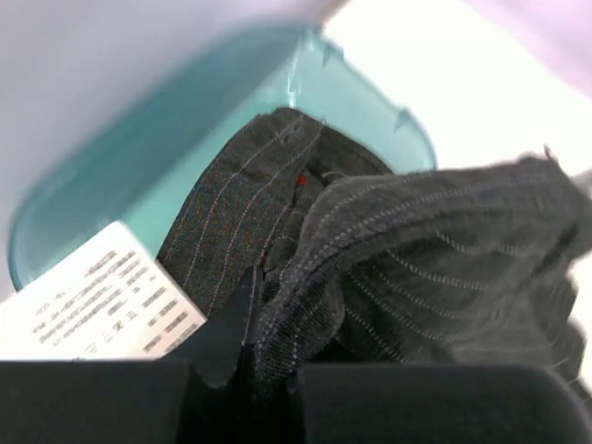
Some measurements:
<question>Find out if the surface at 166,146 is farther than 30 centimeters from the camera</question>
<answer>yes</answer>
<question>How much distance separates the camera from the surface at 98,227 in cm?</question>
<answer>44.5</answer>
<question>The surface at 591,307 or the surface at 48,166: which one is nearer the camera?</question>
<answer>surface at 48,166</answer>
<question>What's the camera depth reading for the surface at 587,329 in cm?</question>
<answer>48.1</answer>
<question>Verify: the surface at 159,159 has smaller depth from the camera than the surface at 225,330.</question>
<answer>no</answer>
<question>So how far is the surface at 587,329 from the surface at 159,159 in cm?</question>
<answer>47.7</answer>
